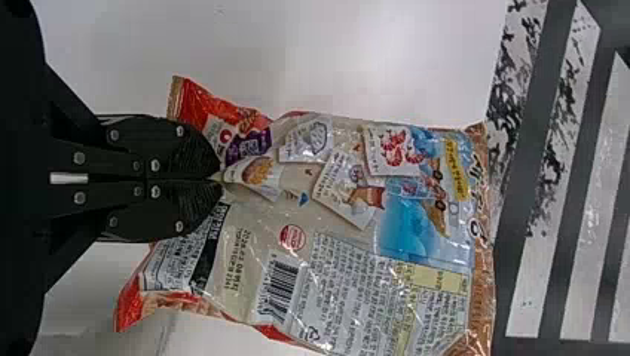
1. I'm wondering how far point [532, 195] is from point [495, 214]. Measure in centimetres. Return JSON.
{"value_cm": 40.9}
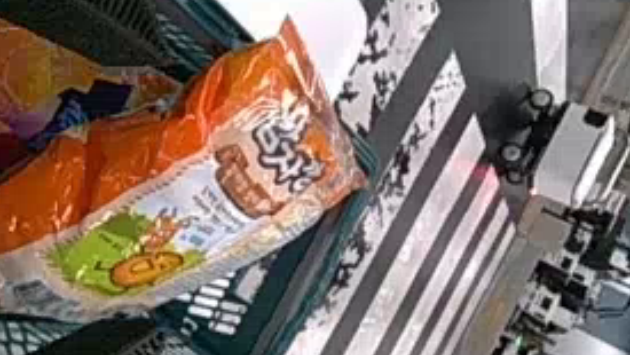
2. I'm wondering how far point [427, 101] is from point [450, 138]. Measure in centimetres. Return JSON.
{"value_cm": 54.5}
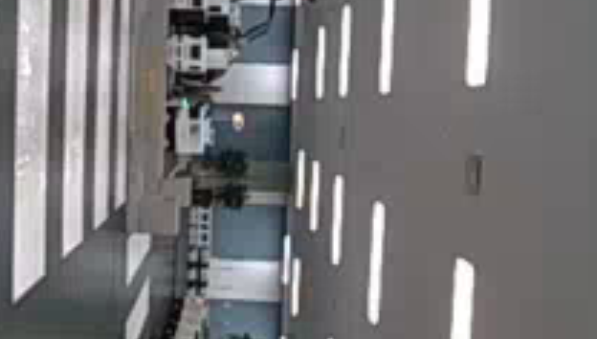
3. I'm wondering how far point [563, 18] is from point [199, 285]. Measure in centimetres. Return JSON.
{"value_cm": 1221.3}
